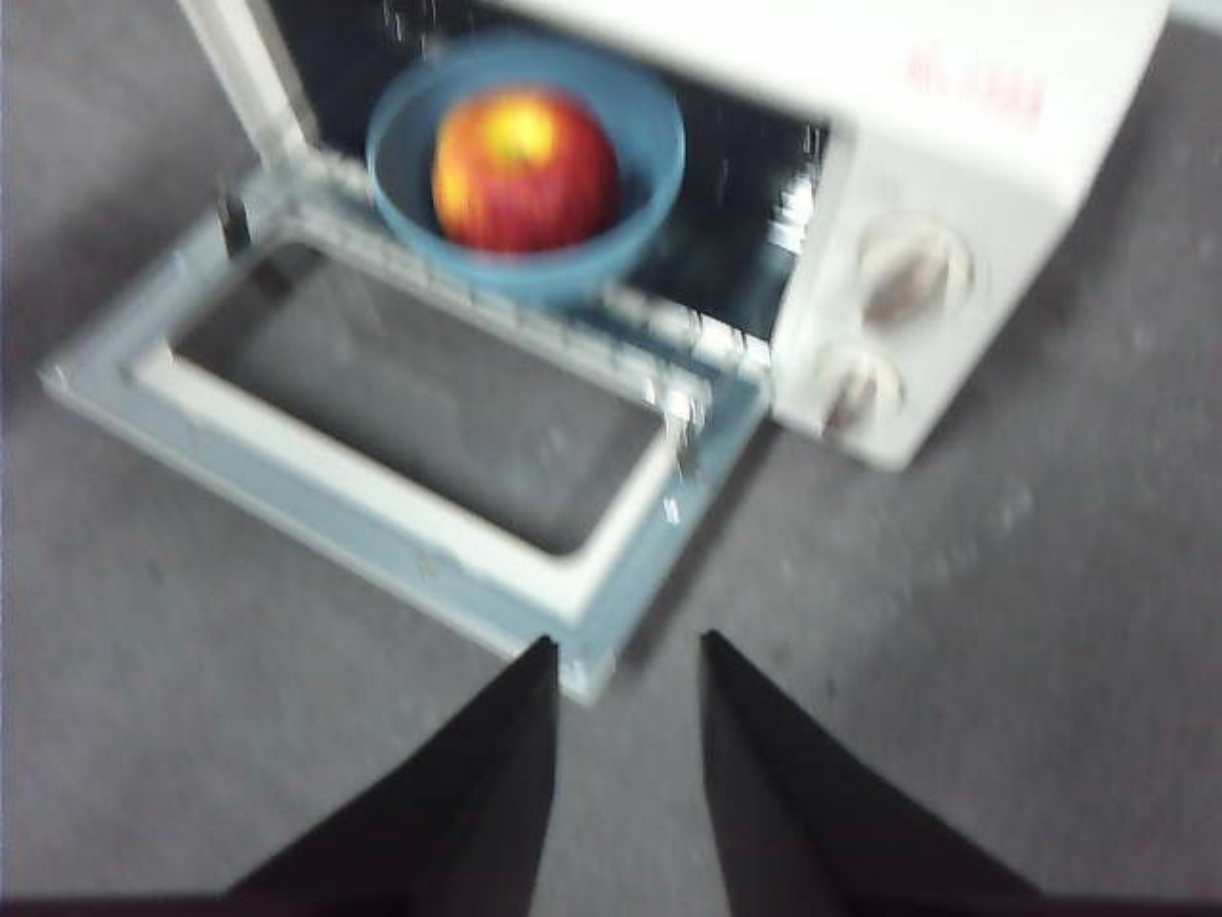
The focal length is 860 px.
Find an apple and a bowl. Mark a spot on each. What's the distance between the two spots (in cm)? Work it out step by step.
Apple: pixel (524, 161), depth ≈ 32.8 cm
Bowl: pixel (634, 106), depth ≈ 31.7 cm
Offset in the image plane ≈ 4.5 cm
Depth offset = 32.8 - 31.7 = 1.1 cm
Straight-line distance = √(offset in the image plane² + depth offset²) = √(4.5² + 1.1²) = 4.6 cm
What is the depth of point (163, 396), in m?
0.407
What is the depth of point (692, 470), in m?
0.376
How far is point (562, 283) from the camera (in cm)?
33.3
